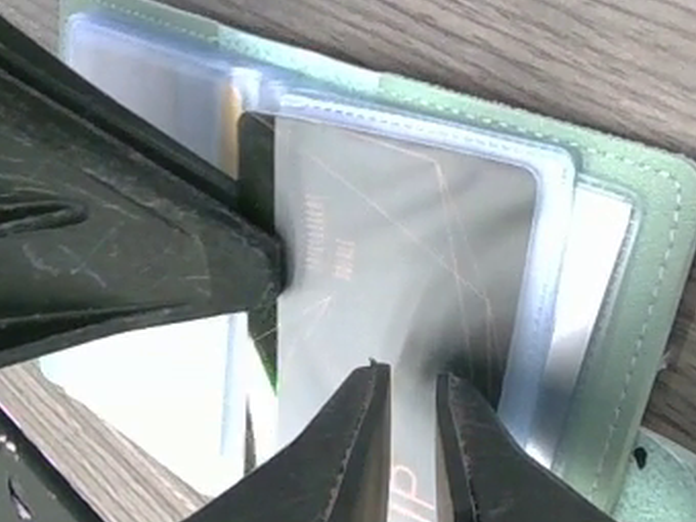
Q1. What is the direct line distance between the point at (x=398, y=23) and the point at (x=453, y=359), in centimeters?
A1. Estimated: 6cm.

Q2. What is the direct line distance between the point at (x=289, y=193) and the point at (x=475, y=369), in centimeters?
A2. Estimated: 5cm.

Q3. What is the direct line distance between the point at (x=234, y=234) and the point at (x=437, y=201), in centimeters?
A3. Estimated: 4cm.

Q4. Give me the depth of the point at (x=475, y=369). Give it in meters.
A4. I'd say 0.15m.

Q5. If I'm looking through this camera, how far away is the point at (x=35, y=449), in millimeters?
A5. 274mm or so.

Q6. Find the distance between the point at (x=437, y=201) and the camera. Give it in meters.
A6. I'd say 0.15m.

